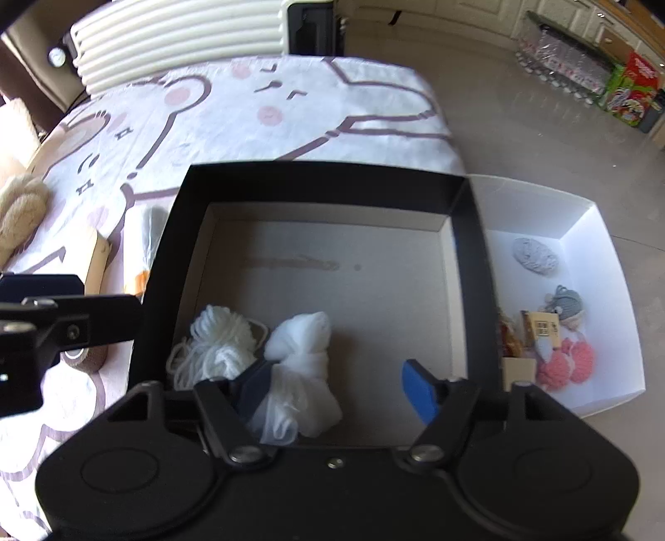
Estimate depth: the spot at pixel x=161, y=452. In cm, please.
~5.0cm.

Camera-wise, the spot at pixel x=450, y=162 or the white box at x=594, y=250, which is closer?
The spot at pixel x=450, y=162.

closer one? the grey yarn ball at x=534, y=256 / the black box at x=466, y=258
The black box.

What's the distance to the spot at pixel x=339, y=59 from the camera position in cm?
~36.8cm.

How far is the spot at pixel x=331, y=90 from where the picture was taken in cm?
~34.3cm.

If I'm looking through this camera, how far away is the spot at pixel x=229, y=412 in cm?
~7.1cm.

